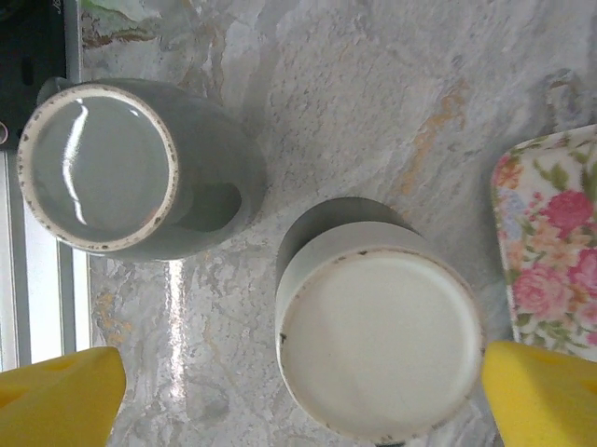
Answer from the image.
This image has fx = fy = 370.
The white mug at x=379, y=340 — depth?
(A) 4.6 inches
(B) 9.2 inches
A
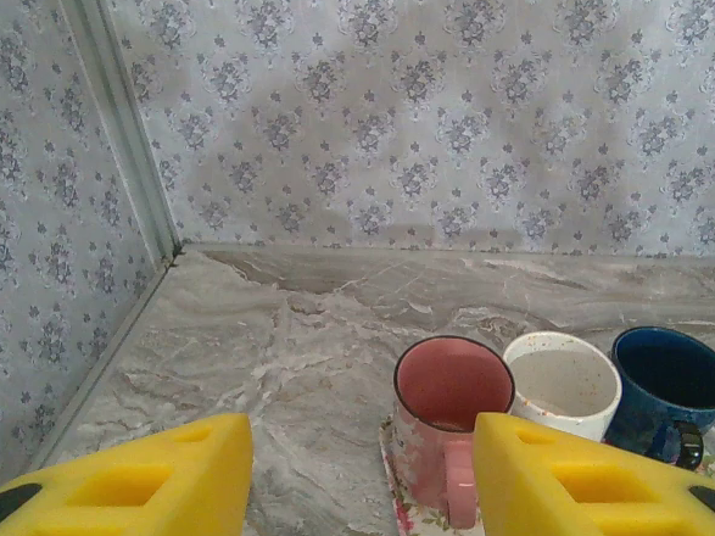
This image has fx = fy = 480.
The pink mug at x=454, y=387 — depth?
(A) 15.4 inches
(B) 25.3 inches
A
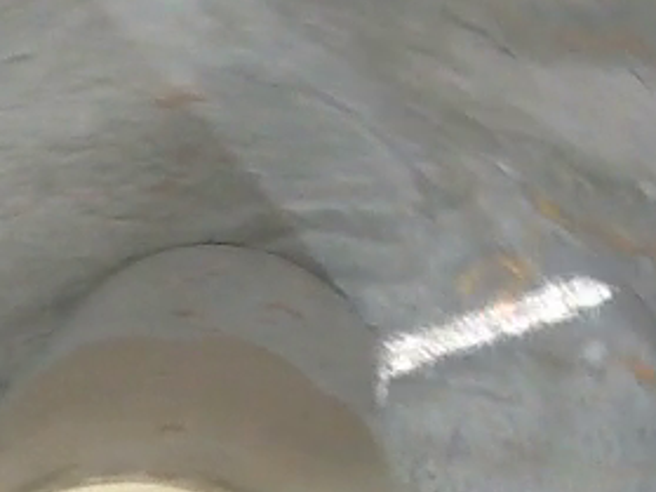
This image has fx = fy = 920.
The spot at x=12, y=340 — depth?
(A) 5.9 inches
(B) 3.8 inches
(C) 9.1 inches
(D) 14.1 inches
C
